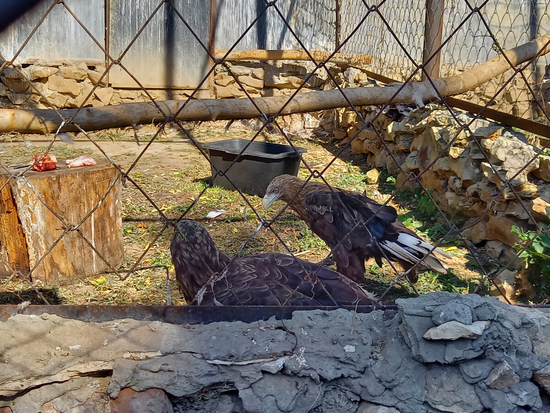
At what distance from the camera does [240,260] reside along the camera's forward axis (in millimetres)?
2867

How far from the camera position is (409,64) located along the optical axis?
6.11 meters

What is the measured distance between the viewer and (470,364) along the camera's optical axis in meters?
1.61

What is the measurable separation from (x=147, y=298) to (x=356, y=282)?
4.82 feet

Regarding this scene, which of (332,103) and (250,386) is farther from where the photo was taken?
(332,103)

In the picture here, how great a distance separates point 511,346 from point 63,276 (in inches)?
119

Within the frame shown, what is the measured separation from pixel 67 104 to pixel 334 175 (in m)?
4.88

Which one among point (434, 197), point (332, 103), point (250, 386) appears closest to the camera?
point (250, 386)

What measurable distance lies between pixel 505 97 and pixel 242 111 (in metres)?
3.79

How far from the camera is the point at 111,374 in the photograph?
1607mm

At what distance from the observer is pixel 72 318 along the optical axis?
174 cm

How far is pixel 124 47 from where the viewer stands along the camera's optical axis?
881 centimetres

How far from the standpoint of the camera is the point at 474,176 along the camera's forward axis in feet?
15.3

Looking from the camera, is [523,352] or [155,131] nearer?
[523,352]

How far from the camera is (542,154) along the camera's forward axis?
13.2 feet

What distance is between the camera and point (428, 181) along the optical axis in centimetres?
555

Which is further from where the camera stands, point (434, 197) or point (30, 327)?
point (434, 197)

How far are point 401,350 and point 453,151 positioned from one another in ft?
12.0

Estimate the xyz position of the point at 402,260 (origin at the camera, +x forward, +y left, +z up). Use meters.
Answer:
(3.70, -0.93, -0.40)

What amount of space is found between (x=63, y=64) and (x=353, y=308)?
8.08 m

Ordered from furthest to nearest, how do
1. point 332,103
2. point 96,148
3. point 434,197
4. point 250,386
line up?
point 96,148 → point 434,197 → point 332,103 → point 250,386

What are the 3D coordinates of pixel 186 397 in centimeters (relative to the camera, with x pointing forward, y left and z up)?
(161, 28, -60)

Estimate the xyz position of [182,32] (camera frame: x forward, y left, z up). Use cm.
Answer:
(916, 167, 314)
